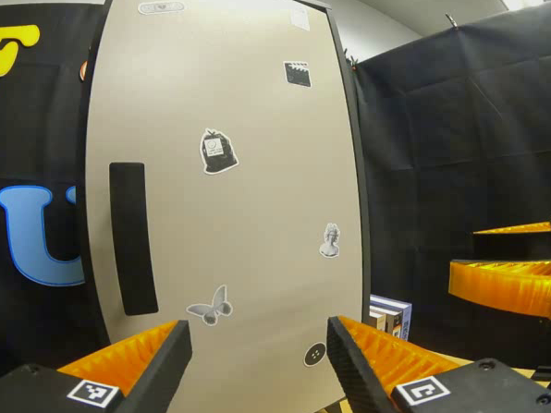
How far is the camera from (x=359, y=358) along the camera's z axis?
0.11m

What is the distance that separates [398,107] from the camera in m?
1.26

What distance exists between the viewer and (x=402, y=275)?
1287 millimetres

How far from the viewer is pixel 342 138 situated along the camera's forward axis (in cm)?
39.9

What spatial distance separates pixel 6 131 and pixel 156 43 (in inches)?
24.22

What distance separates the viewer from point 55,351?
552 mm

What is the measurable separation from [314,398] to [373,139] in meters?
1.32

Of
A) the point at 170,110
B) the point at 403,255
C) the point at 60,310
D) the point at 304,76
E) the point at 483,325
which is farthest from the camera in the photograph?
the point at 403,255

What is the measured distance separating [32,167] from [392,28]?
6.994 feet

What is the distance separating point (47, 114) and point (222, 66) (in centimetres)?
62.8

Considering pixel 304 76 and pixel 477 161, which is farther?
pixel 477 161

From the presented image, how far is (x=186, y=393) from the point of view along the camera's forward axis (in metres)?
0.30

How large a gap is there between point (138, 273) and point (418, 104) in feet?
4.43

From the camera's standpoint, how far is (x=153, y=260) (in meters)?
0.29

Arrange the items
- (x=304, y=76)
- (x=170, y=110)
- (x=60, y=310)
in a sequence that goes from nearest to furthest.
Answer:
(x=170, y=110)
(x=304, y=76)
(x=60, y=310)

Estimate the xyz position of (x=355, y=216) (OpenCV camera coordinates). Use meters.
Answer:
(0.113, 0.017, 0.407)

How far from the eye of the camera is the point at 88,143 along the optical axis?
0.26 meters

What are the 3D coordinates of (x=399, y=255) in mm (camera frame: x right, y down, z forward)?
(590, 272, 1303)

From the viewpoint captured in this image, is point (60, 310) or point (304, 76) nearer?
point (304, 76)

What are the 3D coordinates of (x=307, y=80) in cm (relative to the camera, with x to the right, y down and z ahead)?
(4.8, -20.1, 38.2)

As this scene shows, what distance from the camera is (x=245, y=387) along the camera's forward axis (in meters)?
0.33

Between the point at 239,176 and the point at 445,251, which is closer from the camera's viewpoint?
the point at 239,176

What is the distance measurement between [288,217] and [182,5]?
0.37 meters
